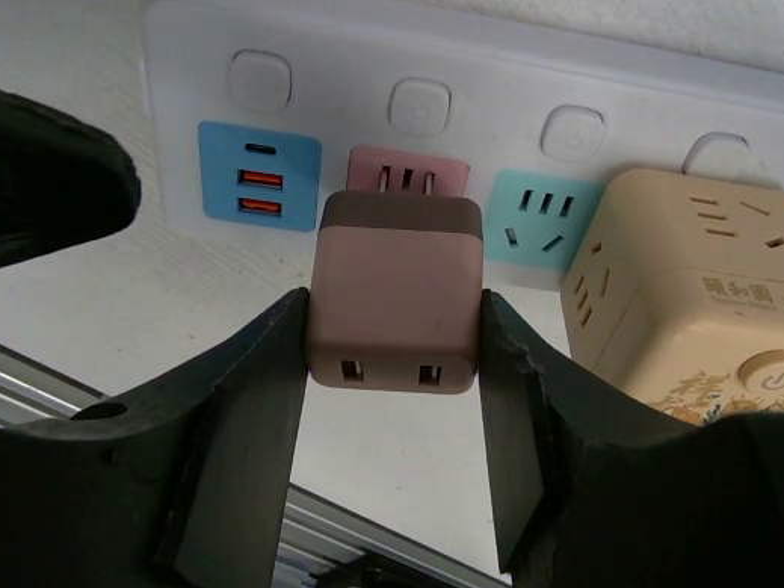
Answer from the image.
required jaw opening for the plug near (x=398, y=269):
3.9 cm
